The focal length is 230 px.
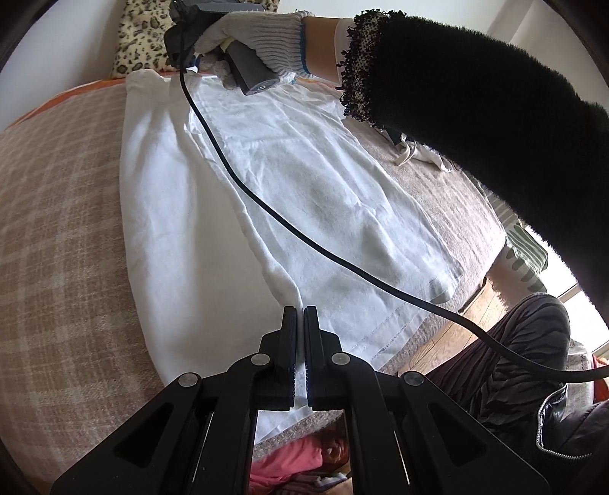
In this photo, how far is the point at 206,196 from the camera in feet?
0.571

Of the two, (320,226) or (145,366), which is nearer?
(145,366)

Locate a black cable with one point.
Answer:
[275, 216]

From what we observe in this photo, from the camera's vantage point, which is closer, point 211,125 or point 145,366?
point 145,366

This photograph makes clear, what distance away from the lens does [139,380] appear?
0.311ft

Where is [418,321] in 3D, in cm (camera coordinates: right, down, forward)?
(10.7, 6.3, 18.6)

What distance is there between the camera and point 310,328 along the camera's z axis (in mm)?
100

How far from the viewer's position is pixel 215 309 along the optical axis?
13.4 cm

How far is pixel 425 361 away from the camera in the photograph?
61.4cm

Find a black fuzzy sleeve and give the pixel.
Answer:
(475, 106)

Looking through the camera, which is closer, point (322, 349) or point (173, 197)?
point (322, 349)

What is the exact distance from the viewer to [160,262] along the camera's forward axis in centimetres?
13.4

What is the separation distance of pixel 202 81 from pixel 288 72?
27.3 cm

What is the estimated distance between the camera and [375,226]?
22.3 cm

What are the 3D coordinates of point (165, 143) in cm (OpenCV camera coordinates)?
(-13.5, -10.8, 18.9)

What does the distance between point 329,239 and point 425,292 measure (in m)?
0.110

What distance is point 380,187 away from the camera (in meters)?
0.283

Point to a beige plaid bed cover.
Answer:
[57, 213]

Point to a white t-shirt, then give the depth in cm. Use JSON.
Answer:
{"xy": [304, 182], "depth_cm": 22.8}

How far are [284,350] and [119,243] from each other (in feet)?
0.460

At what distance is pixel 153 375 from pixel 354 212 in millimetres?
213
